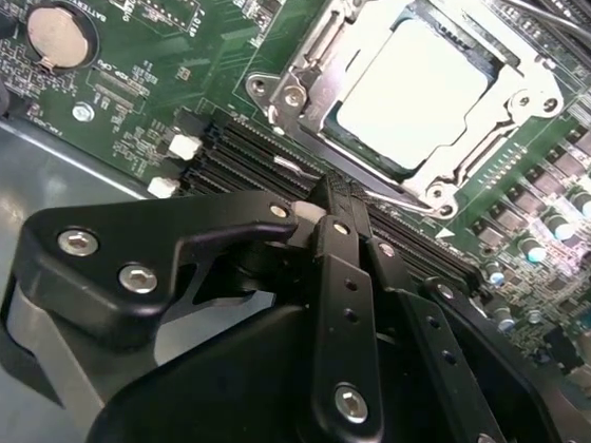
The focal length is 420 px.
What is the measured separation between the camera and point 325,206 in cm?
13.5

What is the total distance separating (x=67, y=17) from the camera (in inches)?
5.52

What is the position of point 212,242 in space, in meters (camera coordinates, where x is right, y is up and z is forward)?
(-0.018, -0.004, 0.092)

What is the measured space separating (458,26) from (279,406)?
0.435 feet

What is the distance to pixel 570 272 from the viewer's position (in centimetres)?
19.5

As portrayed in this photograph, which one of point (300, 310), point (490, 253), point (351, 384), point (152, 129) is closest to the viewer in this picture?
point (351, 384)

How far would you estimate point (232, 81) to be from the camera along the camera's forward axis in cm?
15.5

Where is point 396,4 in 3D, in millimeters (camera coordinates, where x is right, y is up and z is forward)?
(32, 69, 132)

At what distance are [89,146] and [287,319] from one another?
0.130 metres

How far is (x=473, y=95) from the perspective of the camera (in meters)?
0.146

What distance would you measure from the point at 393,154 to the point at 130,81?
0.102 meters

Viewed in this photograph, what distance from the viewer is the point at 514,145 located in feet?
0.532

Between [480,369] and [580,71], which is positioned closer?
[480,369]

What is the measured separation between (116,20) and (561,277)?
220 mm

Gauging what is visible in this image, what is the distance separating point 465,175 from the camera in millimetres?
165

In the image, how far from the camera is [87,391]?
2.49 inches

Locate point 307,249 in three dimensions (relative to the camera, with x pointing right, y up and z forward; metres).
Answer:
(0.003, -0.007, 0.111)

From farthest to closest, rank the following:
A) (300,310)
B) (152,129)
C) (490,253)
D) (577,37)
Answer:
(490,253) → (152,129) → (577,37) → (300,310)

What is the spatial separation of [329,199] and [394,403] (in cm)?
7.3

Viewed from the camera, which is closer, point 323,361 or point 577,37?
point 323,361

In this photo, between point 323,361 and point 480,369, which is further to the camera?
point 480,369

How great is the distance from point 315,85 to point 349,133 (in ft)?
0.074

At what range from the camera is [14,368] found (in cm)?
7.9
